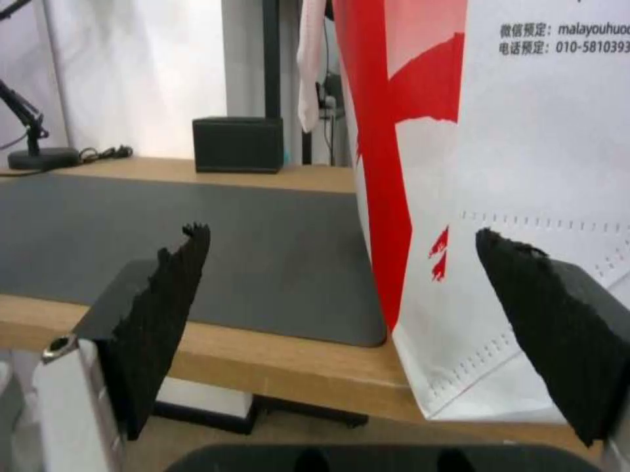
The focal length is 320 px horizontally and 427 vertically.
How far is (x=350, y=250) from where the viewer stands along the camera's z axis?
1.266ft

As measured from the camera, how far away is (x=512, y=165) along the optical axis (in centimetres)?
15.5

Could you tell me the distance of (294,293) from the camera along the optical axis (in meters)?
0.303

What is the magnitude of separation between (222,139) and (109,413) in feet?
2.370

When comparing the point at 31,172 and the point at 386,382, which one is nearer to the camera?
the point at 386,382

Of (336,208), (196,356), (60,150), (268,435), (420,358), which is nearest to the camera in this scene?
(420,358)

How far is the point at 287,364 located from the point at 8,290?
0.301 m

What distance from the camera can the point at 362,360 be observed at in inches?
8.93

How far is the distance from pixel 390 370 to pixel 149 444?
130.1 cm

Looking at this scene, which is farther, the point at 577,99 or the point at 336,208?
the point at 336,208

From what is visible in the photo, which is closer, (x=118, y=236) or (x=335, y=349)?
(x=335, y=349)

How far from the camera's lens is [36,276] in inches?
13.14

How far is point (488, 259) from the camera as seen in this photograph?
11.0cm

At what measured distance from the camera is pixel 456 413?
0.575ft

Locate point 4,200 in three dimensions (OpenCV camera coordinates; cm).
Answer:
(-56.5, -4.7, 57.2)

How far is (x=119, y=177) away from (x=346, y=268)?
0.626 meters

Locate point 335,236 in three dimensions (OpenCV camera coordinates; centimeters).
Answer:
(2.5, 0.1, 42.4)

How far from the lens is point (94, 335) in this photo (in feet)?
0.241

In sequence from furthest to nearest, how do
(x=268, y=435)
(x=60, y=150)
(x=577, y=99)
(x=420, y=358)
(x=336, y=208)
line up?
(x=268, y=435)
(x=60, y=150)
(x=336, y=208)
(x=420, y=358)
(x=577, y=99)

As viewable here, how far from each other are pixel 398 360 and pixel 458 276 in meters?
0.079

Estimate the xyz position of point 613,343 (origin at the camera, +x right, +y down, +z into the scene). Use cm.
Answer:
(6.6, 1.8, 7.0)

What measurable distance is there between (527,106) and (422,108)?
1.91 inches

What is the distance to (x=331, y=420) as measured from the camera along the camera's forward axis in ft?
4.255
